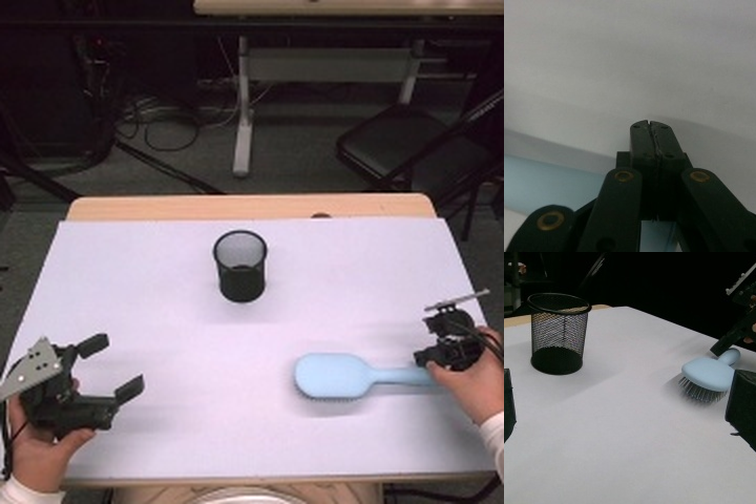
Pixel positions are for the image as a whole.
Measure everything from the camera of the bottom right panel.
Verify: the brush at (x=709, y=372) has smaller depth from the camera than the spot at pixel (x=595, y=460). No.
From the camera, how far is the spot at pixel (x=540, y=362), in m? 0.324 m.
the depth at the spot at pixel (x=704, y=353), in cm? 52.8 cm.
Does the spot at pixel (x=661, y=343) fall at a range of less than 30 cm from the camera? No.
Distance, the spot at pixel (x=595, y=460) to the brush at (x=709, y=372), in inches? 8.3 in.
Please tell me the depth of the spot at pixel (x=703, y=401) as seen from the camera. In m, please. 0.356 m.
